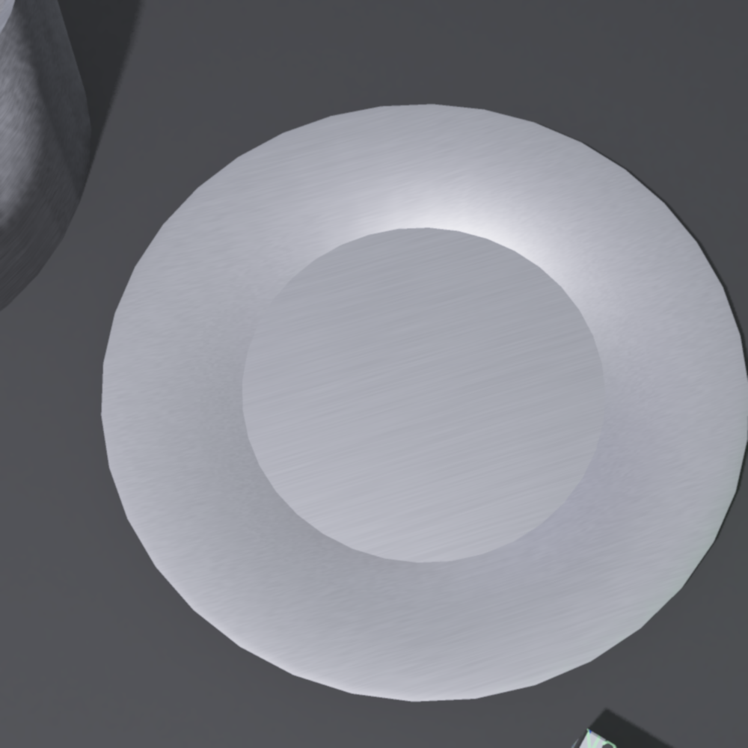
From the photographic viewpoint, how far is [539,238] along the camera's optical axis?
0.51 m

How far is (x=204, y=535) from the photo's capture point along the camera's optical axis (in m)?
0.46

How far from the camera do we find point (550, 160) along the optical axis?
0.52 m

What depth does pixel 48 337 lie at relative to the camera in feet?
1.65

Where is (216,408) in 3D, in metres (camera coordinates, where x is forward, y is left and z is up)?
(0.485, 0.056, -0.012)

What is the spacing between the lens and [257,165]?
51.7cm

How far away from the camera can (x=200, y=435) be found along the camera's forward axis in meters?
0.48

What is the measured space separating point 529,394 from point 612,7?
17.8cm

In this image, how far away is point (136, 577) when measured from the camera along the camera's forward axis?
46.8 cm

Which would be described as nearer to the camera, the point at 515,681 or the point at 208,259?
the point at 515,681

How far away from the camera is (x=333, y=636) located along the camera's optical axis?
447mm

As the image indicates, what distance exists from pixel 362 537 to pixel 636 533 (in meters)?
0.09

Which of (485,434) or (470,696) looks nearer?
(470,696)

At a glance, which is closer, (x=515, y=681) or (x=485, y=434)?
(x=515, y=681)

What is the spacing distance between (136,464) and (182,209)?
10.1 cm

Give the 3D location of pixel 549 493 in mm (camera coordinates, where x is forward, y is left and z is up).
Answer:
(474, -61, -41)

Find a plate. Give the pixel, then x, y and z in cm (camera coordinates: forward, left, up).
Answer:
[425, 402], at (48.8, -1.8, -1.0)

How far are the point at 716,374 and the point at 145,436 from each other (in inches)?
7.91
